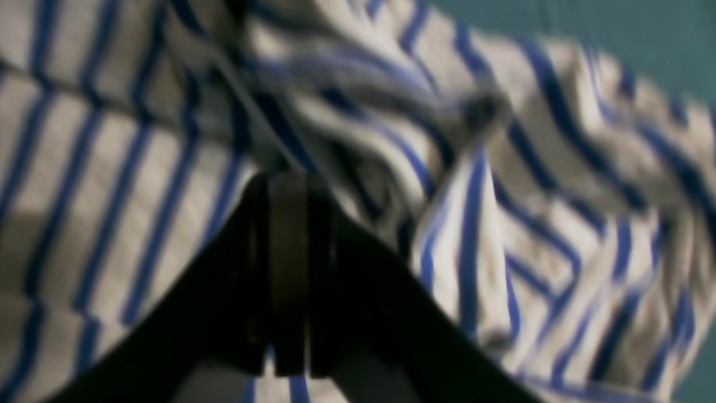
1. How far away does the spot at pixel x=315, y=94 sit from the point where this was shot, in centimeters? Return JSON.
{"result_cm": 14.8}
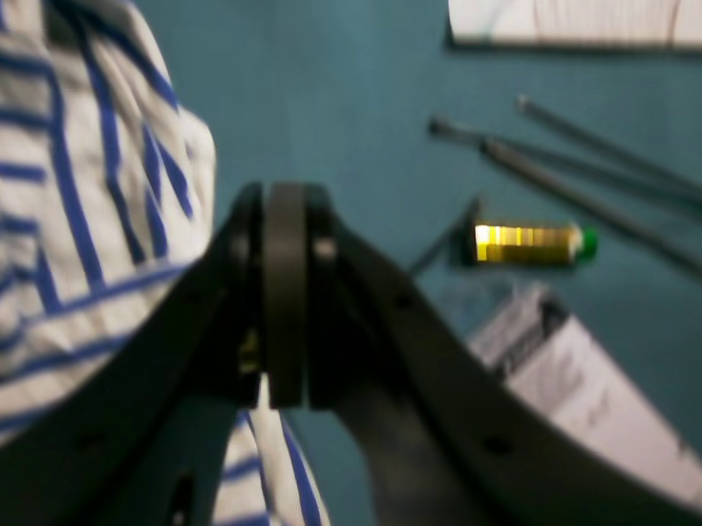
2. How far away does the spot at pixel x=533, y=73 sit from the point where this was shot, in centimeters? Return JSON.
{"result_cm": 21.8}
